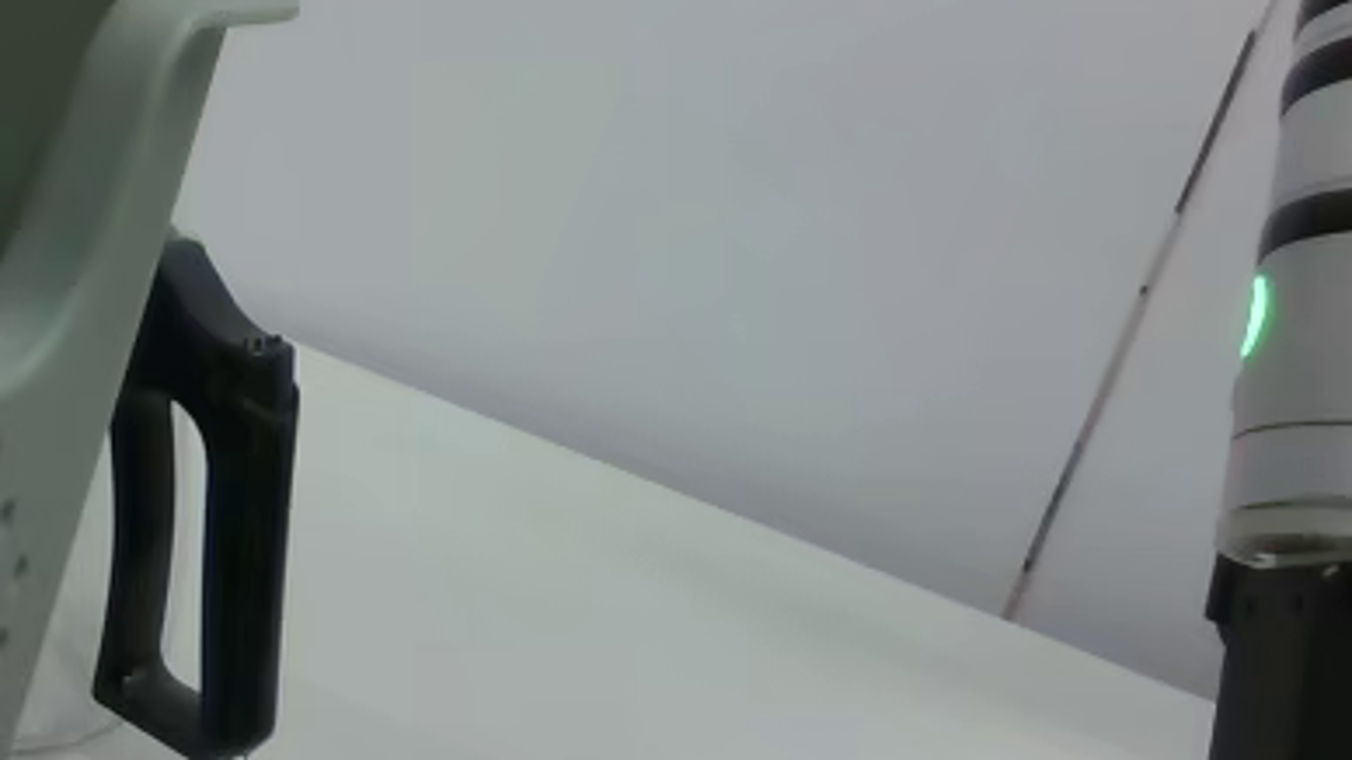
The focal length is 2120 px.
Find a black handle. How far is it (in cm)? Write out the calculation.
Pixel: (207, 364)
Opposite edges: (181, 754), (215, 274)
Span in the image = √((215 - 181)² + (754 - 274)²) = 481 px
Actual span ≈ 10.4 cm
Depth = focal length · actual span / span in the image = 2120 · 10.4 / 481 = 45.8 cm
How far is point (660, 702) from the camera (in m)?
0.629
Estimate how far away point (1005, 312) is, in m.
0.818
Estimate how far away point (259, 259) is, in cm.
90.7
